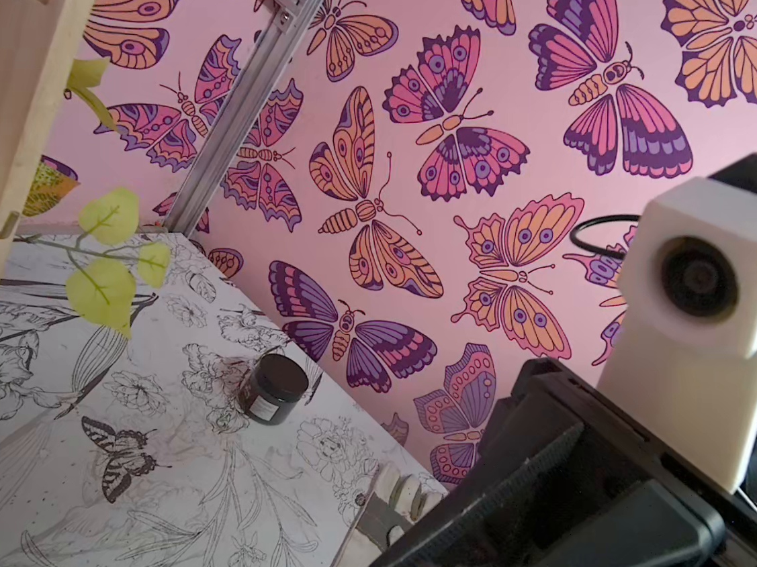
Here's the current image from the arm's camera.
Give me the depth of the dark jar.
The distance from the camera to the dark jar is 22.4 in.
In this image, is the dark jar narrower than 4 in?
Yes
